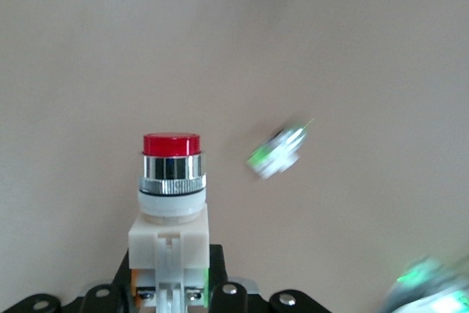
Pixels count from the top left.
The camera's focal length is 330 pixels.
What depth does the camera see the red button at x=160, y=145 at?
Roughly 12.7 centimetres
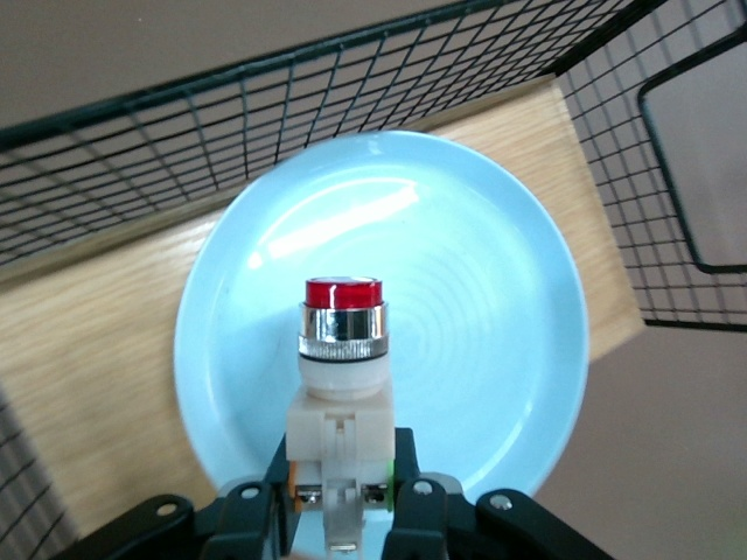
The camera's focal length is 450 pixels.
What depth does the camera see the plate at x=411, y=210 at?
Roughly 20.5 centimetres
